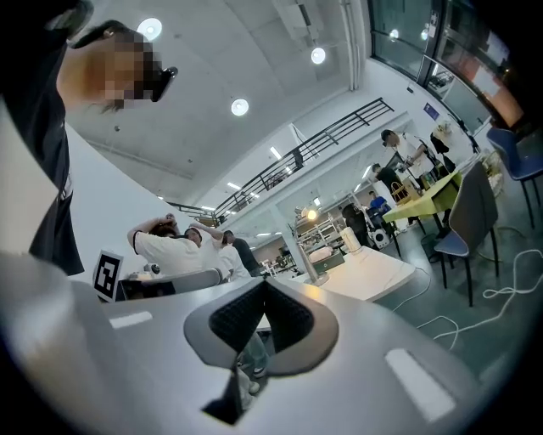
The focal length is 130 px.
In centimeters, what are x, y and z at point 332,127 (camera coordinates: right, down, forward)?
(201.7, -274.3, 339.2)

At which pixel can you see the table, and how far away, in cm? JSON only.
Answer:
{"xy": [373, 272], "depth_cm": 37.8}

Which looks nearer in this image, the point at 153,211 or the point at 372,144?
the point at 153,211

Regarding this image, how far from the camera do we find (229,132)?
443.8cm

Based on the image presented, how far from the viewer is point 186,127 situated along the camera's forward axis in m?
3.543

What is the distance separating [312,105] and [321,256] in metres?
5.169

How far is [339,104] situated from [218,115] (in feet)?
13.981

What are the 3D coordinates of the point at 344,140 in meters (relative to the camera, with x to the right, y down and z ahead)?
(2.158, -2.107, 3.079)

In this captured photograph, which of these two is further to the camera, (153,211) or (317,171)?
(317,171)

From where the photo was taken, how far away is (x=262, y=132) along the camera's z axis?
14.102 feet

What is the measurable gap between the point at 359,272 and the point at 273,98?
5.551 meters

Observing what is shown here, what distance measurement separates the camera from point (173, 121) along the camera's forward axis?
3.171m

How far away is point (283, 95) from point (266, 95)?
66.9cm

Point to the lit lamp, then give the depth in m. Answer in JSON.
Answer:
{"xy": [311, 215], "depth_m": 0.701}

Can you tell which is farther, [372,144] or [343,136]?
[343,136]

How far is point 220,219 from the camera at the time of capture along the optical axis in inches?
201.73

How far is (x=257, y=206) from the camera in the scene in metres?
3.994

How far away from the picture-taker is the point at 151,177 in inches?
170.93

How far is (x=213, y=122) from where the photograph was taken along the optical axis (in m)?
3.842
